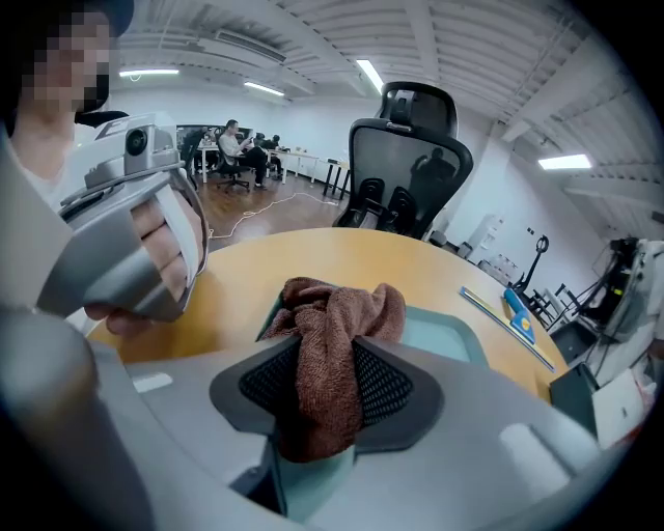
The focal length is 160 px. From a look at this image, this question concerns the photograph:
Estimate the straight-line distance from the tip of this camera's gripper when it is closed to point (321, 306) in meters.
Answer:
0.02

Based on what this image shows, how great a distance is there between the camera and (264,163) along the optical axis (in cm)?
259.8

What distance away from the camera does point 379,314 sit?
0.12m

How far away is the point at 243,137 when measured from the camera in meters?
3.30

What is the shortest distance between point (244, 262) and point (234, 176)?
11.134ft

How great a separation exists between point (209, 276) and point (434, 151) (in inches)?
26.05

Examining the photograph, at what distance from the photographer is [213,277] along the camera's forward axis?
0.476 ft

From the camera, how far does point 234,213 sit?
1.90 meters

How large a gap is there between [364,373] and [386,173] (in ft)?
2.30

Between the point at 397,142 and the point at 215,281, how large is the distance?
67.1cm

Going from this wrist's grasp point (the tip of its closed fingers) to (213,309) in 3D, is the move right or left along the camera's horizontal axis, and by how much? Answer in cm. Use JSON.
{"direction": "left", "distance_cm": 9.7}

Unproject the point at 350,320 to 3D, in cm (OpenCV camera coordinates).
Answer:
(1.4, 4.1, 10.4)

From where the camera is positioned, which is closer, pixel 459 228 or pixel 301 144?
pixel 459 228

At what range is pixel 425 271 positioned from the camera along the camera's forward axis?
27.0 cm

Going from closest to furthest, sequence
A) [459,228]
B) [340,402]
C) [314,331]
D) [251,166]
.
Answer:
1. [340,402]
2. [314,331]
3. [251,166]
4. [459,228]

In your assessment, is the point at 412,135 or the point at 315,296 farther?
the point at 412,135

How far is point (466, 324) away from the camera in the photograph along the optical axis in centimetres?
15.8

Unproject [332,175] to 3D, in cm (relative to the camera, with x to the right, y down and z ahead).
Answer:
(8.0, -219.7, 373.5)

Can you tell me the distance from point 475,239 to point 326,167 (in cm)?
402.4

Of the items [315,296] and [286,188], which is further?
[286,188]

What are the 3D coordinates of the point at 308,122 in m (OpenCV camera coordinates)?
(-0.535, -3.586, 3.268)

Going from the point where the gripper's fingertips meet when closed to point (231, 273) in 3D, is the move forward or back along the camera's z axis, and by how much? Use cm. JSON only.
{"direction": "forward", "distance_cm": 5.0}

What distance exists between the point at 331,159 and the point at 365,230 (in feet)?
11.58

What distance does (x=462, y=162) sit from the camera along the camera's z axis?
357 millimetres

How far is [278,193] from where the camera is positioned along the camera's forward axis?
9.414 feet

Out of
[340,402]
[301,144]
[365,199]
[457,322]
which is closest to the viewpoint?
[340,402]

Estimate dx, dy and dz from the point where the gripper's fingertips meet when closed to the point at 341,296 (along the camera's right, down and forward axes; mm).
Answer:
(16, -28, 7)
